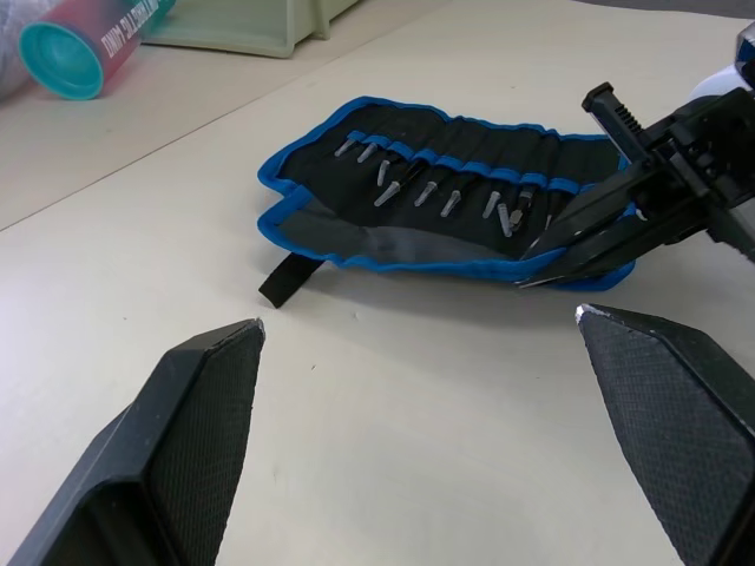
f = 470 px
Q1. Not the length, the width: how wide is the black strap at pixel (297,268)?
A1. 1.5cm.

Q2. Which of the black strap at pixel (297,268) and the tool roll at pixel (394,185) is at the front, depth-wise?
A) the tool roll
B) the black strap
A2. B

